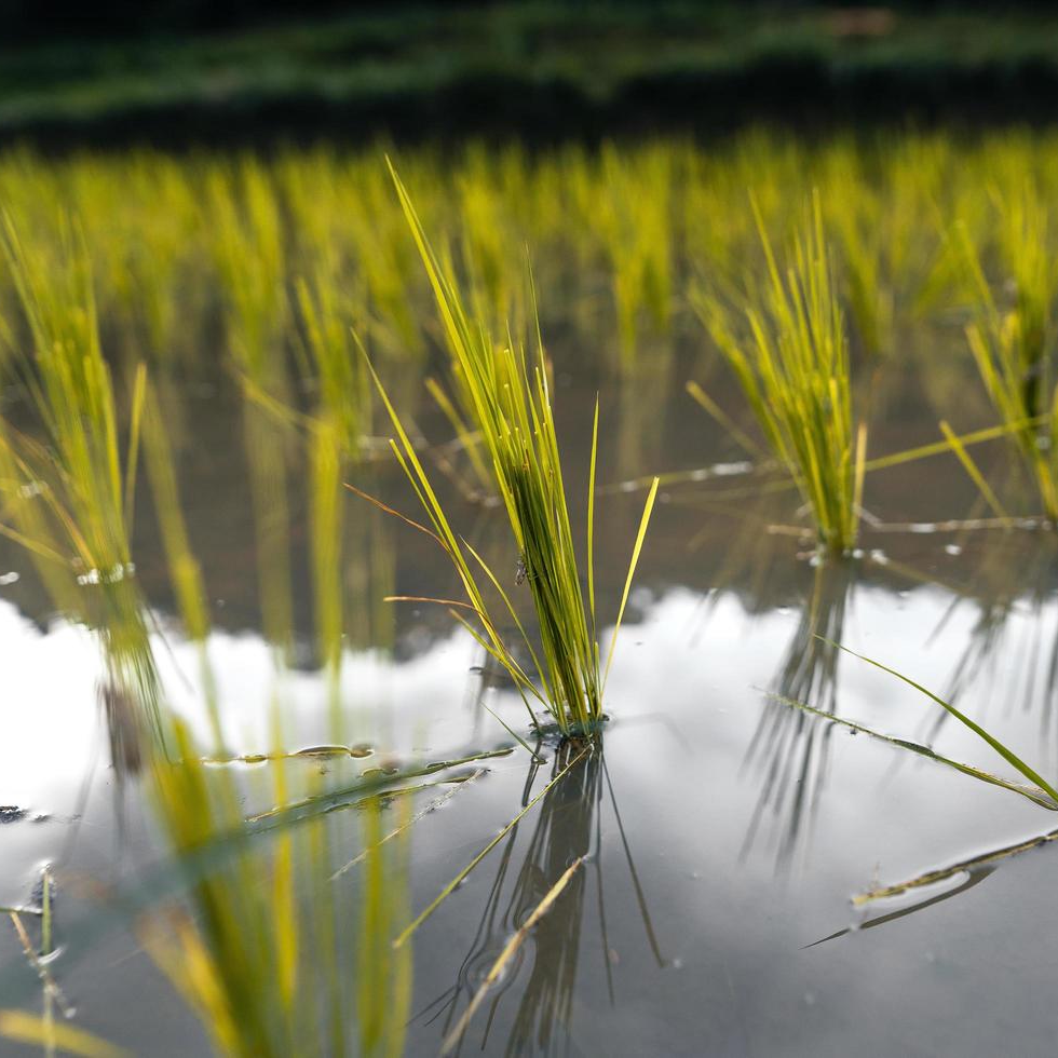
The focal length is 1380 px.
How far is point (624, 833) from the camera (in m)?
0.593
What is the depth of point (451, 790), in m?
0.619
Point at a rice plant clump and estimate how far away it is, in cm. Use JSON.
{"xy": [528, 507], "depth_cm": 60.7}
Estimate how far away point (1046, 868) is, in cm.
55.8
